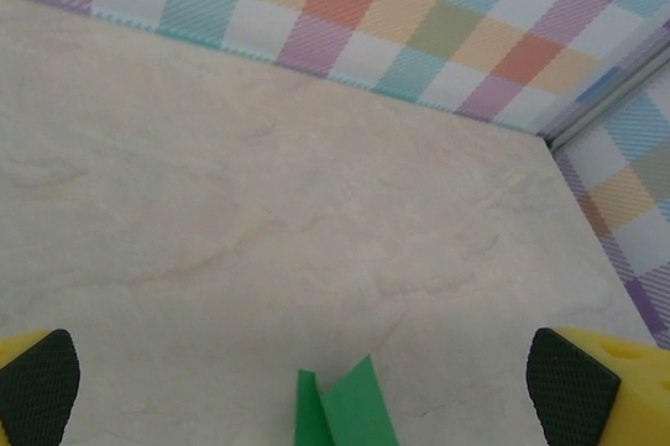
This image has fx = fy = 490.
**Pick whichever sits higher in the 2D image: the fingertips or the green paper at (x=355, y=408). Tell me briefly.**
The fingertips are higher in the 2D image.

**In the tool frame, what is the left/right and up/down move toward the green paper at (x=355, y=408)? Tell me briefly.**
Roughly 5.0 cm right and 29.5 cm down.

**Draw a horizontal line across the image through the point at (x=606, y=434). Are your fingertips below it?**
No.

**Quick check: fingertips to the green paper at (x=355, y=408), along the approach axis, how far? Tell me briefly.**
21.8 cm more.

